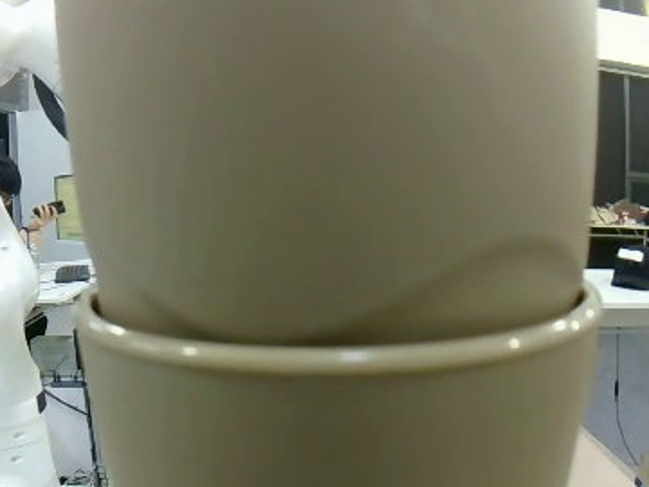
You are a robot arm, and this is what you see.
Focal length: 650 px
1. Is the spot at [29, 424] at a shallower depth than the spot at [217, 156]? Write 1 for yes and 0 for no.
0
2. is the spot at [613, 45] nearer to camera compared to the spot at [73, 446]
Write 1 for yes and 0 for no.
0
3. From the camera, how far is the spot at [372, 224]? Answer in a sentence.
The depth of the spot at [372, 224] is 65 millimetres.
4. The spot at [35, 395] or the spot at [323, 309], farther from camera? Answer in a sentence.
Seen from the camera, of the spot at [35, 395] and the spot at [323, 309] the further one is the spot at [35, 395].
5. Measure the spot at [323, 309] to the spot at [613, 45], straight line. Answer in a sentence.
The estimated distance from the spot at [613, 45] to the spot at [323, 309] is 6408 millimetres.
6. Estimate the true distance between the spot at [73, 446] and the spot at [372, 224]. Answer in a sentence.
The actual distance between the spot at [73, 446] and the spot at [372, 224] is close to 2569 millimetres.
